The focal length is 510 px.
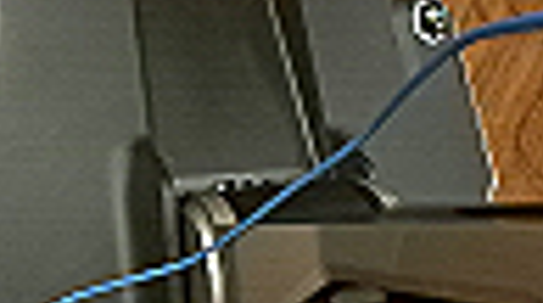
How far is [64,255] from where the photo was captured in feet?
1.254

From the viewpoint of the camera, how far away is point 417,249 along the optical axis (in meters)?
0.237

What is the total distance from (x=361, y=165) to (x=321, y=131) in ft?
0.174

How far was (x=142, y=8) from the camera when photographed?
0.505 metres

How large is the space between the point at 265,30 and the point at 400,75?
16.8 cm

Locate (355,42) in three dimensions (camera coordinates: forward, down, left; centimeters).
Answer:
(59.6, -12.5, -9.4)

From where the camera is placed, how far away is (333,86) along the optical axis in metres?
0.562

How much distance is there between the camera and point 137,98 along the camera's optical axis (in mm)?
440

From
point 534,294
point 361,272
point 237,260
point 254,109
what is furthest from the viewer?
point 254,109

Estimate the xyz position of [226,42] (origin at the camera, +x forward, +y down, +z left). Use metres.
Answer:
(0.546, -0.118, 0.049)

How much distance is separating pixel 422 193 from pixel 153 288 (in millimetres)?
338

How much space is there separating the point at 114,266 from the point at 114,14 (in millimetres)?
225

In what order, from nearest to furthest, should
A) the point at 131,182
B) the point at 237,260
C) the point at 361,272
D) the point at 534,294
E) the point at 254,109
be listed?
the point at 534,294, the point at 361,272, the point at 237,260, the point at 131,182, the point at 254,109

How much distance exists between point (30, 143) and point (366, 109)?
354mm

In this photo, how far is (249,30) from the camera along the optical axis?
0.568 metres

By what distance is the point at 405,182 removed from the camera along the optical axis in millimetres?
586

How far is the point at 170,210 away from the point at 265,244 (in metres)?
0.092

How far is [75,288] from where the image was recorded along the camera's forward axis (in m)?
0.380

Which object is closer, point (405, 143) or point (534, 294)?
point (534, 294)

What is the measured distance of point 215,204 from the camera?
1.213 ft

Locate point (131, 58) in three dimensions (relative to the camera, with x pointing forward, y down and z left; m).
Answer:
(0.446, -0.083, 0.126)

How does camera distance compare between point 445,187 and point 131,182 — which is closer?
point 131,182

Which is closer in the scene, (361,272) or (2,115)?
(361,272)
